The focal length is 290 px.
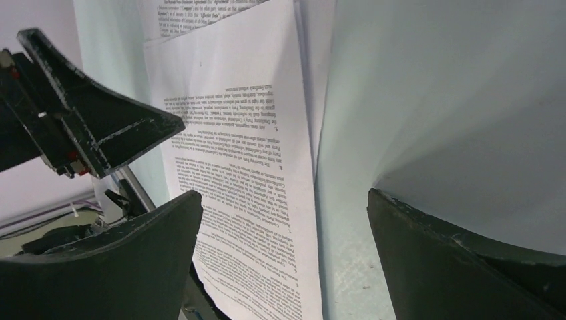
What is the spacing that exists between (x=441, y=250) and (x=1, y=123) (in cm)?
25.8

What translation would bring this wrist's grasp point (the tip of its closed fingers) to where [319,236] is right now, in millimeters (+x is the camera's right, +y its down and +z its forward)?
(22, 31, 36)

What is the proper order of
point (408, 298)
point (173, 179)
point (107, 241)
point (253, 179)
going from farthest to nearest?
point (173, 179)
point (253, 179)
point (408, 298)
point (107, 241)

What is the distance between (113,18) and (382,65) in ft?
1.077

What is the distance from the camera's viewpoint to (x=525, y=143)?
99 millimetres

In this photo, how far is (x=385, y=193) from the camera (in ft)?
0.469

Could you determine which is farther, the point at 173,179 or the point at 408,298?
the point at 173,179

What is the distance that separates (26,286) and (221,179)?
0.661 feet

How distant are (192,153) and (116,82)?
188mm

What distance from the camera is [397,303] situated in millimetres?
111

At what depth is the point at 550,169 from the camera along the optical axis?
0.096 m

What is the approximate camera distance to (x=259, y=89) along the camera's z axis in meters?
0.184

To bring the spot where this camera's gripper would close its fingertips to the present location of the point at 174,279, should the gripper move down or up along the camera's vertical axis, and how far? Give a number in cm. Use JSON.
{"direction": "down", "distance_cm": 2.9}

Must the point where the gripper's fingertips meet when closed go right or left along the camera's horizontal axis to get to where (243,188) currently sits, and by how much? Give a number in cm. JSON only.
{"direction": "left", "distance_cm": 3.3}

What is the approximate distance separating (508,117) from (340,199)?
8.8cm

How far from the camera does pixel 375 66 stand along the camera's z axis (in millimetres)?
127

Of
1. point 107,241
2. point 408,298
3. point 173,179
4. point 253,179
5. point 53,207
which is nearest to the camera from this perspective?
point 107,241

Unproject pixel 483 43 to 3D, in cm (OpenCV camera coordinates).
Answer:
(6.9, -4.1, 9.8)

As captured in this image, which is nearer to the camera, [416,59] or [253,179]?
[416,59]

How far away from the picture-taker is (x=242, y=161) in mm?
221

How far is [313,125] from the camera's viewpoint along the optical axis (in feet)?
0.531

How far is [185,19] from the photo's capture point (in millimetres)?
219

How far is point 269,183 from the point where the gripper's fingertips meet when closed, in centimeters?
5.7

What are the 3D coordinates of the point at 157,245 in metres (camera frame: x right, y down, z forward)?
(-0.044, 0.029, 0.098)

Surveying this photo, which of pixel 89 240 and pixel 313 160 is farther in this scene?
pixel 313 160

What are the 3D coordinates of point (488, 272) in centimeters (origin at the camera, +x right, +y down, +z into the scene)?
(4.4, 2.4, 6.1)

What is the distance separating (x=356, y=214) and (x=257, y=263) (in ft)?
0.418
